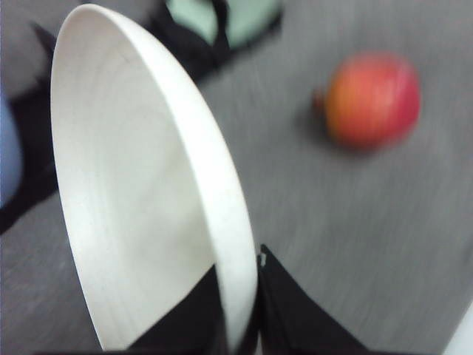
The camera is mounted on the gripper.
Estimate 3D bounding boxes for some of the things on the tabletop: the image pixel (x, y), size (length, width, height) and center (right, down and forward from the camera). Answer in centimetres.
1. red pomegranate: [372, 100], [14.1, 7.5, 6.4], [12.7, -9.6, 31.3] cm

